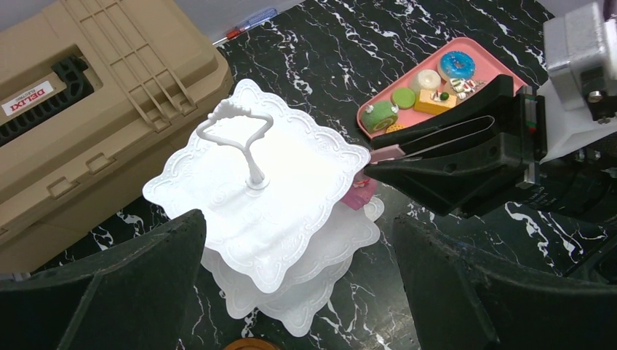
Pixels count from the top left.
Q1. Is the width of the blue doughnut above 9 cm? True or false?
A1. false

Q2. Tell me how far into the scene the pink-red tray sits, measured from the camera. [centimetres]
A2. 61.4

